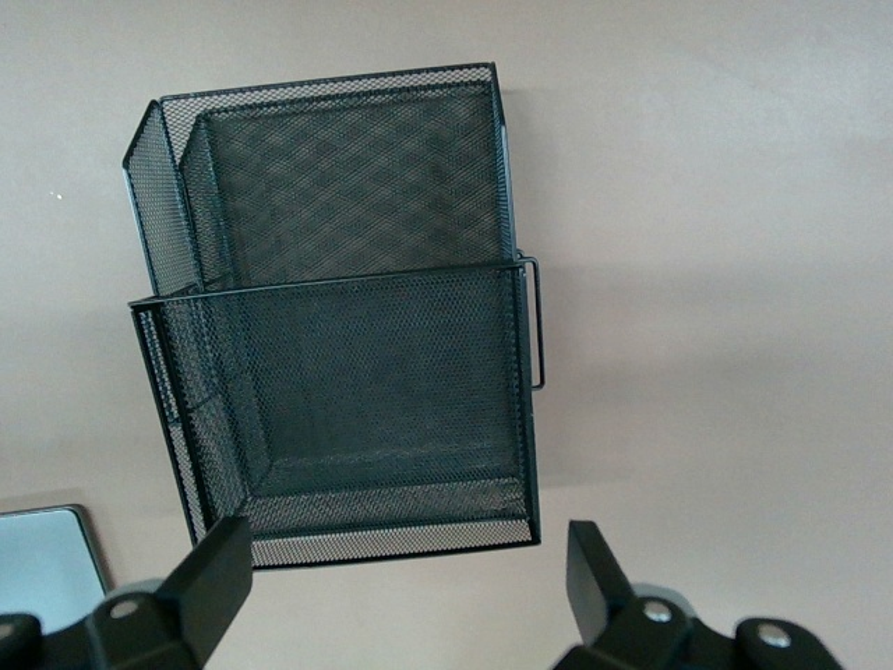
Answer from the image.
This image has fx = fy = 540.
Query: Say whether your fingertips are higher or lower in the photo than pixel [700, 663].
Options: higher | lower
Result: higher
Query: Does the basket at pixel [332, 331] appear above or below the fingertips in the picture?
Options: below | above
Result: above
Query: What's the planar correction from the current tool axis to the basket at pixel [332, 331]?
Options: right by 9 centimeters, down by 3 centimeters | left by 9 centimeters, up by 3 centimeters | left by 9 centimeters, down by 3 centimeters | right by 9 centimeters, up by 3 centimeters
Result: left by 9 centimeters, up by 3 centimeters
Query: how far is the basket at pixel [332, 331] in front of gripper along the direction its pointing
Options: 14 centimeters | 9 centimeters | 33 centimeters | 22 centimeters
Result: 33 centimeters
